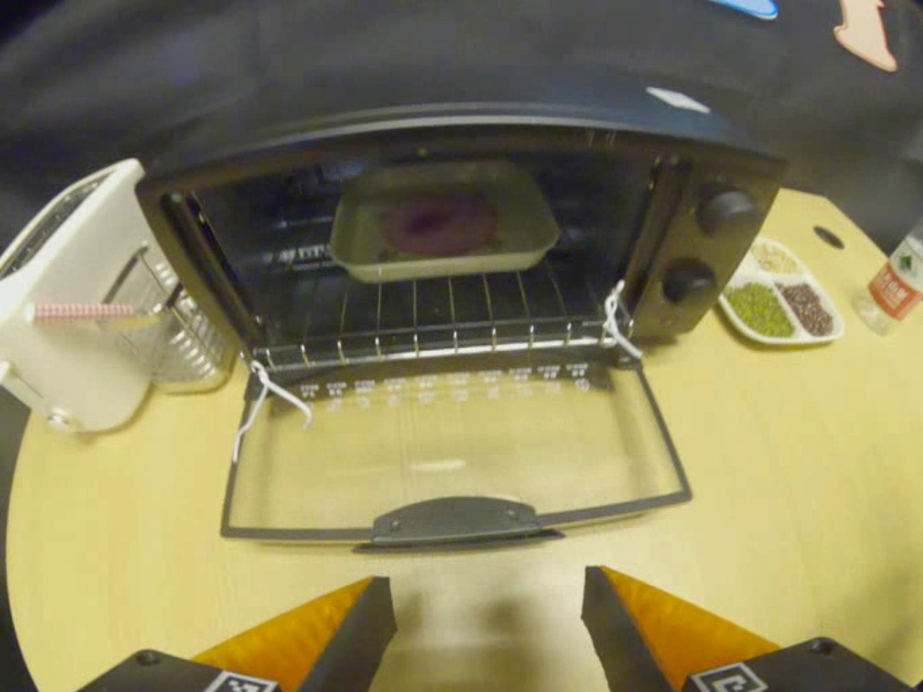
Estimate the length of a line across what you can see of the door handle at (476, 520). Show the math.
Physical size: about 8.7 cm
Edge pixels: (374, 524), (538, 519)
Size in the image = sqrt((538 - 374)^2 + (524 - 519)^2) = 164 px
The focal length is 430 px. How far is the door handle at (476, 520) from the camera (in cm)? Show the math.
Depth = focal length * physical size / size in the image = 430 * 8.7 / 164 = 22.8 cm
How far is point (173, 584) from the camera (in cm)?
21.8
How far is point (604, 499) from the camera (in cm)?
25.9
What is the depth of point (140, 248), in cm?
25.2
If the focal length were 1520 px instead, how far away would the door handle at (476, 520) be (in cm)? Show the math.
Depth = focal length * physical size / size in the image = 1520 * 8.7 / 164 = 80.6 cm
